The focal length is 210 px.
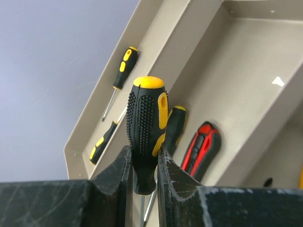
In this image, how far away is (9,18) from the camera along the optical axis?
1.466 ft

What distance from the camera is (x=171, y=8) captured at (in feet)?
1.167

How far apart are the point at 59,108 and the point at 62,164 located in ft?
0.625

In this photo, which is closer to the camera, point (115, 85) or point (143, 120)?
point (143, 120)

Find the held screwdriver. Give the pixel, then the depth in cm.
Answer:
(147, 118), 11.3 cm

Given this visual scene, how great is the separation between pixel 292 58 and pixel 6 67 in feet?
1.849

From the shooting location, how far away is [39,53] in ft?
1.636

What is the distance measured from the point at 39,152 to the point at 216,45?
55.7cm

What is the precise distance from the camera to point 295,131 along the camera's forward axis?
12.56 inches

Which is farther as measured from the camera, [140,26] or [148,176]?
[140,26]

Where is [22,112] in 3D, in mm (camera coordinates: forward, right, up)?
(534, -341, 2)

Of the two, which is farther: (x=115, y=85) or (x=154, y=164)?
(x=115, y=85)

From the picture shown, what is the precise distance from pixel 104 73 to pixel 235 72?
238mm

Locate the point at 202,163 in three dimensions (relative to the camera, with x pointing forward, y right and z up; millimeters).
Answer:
(263, 65, -64)

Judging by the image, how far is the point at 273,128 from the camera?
216 millimetres

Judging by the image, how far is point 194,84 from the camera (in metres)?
0.331

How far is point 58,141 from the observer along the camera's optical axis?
1.986ft

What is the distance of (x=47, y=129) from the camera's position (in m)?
0.579
